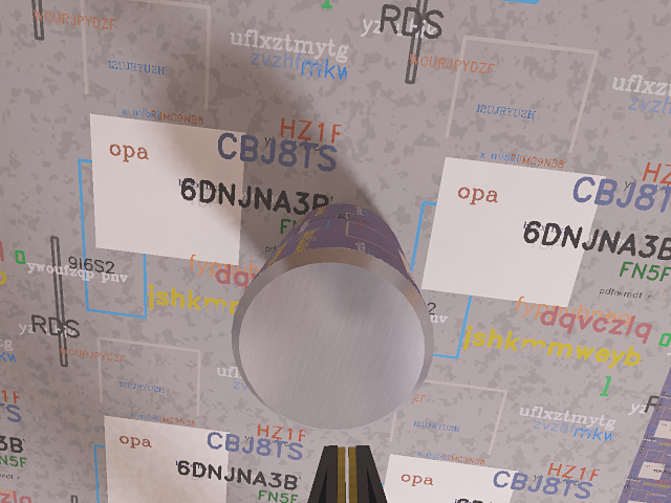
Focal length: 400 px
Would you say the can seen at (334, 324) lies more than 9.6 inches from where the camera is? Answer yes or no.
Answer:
no
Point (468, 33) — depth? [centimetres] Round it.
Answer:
21 centimetres
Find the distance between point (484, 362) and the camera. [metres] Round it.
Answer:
0.26 metres
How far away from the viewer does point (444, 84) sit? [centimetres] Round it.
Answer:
22 centimetres
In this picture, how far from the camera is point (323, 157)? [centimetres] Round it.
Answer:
23 centimetres
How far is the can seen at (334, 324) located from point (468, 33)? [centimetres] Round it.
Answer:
17 centimetres
